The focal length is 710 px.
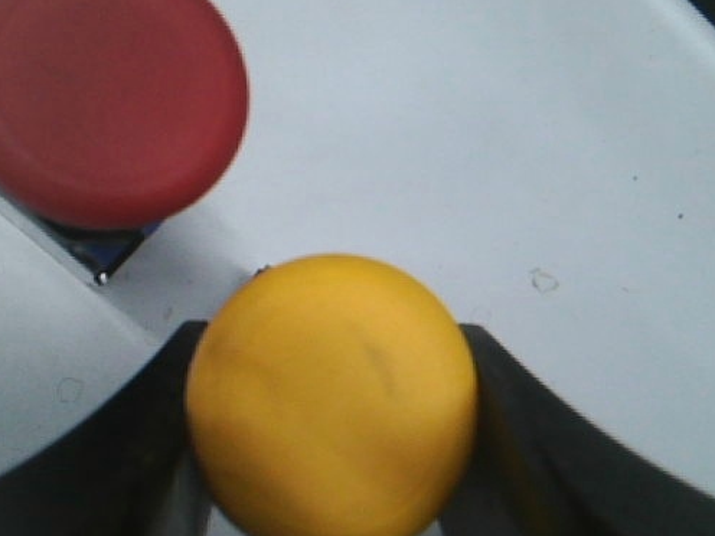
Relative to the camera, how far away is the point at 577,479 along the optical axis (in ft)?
0.254

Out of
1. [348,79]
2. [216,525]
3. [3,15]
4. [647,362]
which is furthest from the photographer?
[647,362]

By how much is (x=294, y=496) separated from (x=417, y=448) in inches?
0.68

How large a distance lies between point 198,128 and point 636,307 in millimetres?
165

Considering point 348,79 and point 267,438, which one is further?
point 348,79

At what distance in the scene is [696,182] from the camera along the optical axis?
23.6 centimetres

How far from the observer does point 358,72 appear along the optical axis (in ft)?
0.637

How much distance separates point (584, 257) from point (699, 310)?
45mm

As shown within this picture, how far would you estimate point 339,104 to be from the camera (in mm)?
190

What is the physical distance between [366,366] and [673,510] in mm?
40

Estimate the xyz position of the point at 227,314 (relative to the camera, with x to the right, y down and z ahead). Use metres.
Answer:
(-0.019, 0.007, 0.101)

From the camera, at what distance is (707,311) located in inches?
9.06

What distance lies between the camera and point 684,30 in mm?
243

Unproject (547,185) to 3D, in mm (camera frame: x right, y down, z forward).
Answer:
(57, -25, 213)

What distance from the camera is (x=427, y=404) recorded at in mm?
99

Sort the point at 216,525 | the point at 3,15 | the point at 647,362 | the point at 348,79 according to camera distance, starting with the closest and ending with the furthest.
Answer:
the point at 3,15 → the point at 216,525 → the point at 348,79 → the point at 647,362

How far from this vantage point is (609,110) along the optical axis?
0.226m

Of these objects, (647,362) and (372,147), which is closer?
(372,147)

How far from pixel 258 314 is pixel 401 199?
0.334ft

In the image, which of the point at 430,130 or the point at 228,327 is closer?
the point at 228,327

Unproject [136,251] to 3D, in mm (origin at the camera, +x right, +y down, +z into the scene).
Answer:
(-52, -4, 165)

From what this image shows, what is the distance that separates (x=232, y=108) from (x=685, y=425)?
0.595 ft

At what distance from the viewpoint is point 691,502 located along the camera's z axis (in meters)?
0.075
